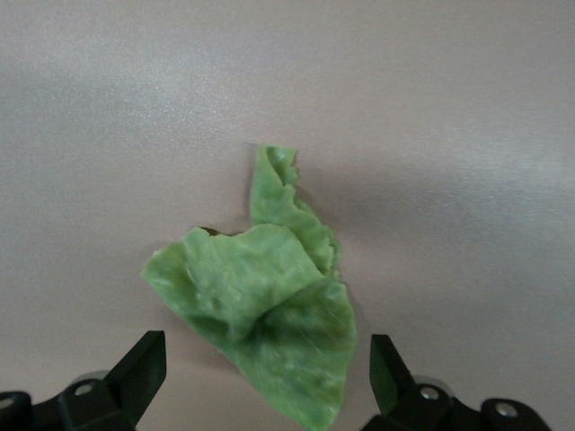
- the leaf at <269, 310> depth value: 16.8 centimeters
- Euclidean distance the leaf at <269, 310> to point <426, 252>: 8.0 centimeters
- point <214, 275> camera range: 16.4 centimeters
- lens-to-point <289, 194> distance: 15.4 centimeters
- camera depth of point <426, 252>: 16.7 centimeters
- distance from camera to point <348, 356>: 16.9 centimeters
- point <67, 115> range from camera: 15.6 centimeters
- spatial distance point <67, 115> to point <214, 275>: 9.8 centimeters
